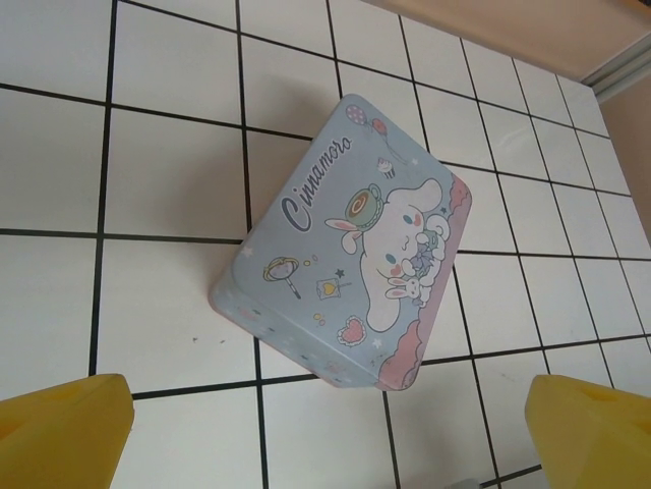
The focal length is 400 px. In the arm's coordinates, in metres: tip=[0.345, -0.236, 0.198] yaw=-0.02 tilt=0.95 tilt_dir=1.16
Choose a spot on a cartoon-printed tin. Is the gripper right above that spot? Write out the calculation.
Cartoon-printed tin: pixel (346, 245)
Where the gripper would land: (185, 404)
Offset right in the picture ~ 0.071 m
Offset up in the picture ~ 0.090 m
Picture right, in the arm's axes = (cos(yaw), sin(yaw)) = (cos(-0.02), sin(-0.02)) = (1.000, -0.020)
Picture up, in the arm's axes = (-sin(yaw), cos(yaw)) = (0.020, 1.000)
Move = offset right * picture right + offset up * picture up = 0.071 * (1.000, -0.020) + 0.090 * (0.020, 1.000) = (0.073, 0.089) m
New position = tip + move = (0.345, -0.236) + (0.073, 0.089) = (0.418, -0.147) m
Length of the move = sqrt(0.073**2 + 0.089**2) = 0.115 m
Lined up (within 0.02 m)? 0.115 >= 0.02, so no
